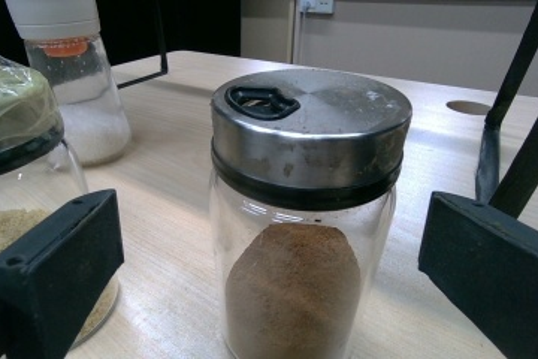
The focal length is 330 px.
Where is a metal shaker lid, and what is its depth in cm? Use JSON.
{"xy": [310, 123], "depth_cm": 7.7}
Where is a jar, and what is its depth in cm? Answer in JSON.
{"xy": [2, 171], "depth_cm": 9.9}
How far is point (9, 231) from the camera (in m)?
0.107
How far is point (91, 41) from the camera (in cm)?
24.1
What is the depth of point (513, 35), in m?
1.201
